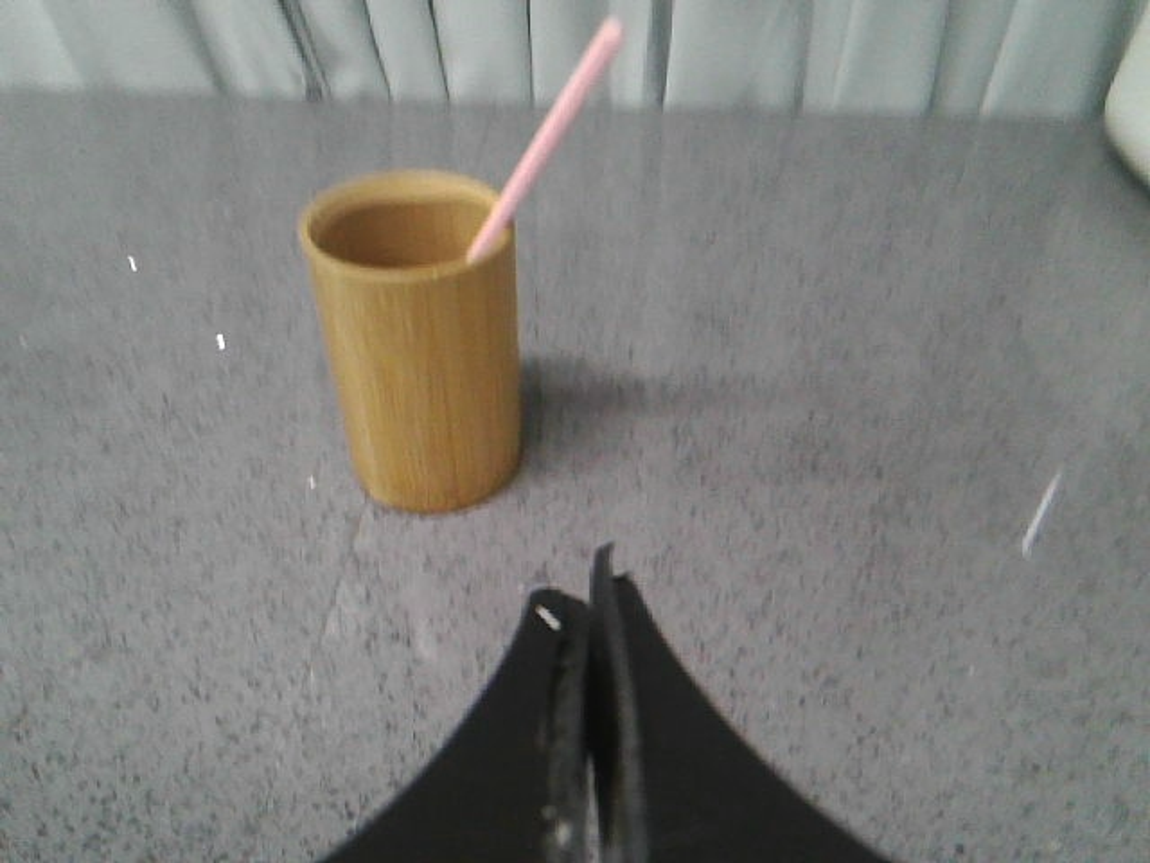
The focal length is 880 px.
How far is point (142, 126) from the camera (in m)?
0.695
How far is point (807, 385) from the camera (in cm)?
46.4
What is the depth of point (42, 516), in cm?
39.9
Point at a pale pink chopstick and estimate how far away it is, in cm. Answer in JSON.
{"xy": [601, 53], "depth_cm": 28.9}
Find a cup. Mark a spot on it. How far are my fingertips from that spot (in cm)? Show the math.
Where the fingertips would meet: pixel (592, 653), depth ≈ 11.7 cm
Cup: pixel (421, 331), depth ≈ 32.9 cm
Forward = object depth − fingertip depth = 32.9 − 11.7 = 21.2 cm
Right of the fingertips ≈ -5.8 cm
Down from the fingertips ≈ -6.1 cm
Distance = √(forward² + right² + down²) = √(21.2² + (-5.8)² + (-6.1)²) = 22.8 cm
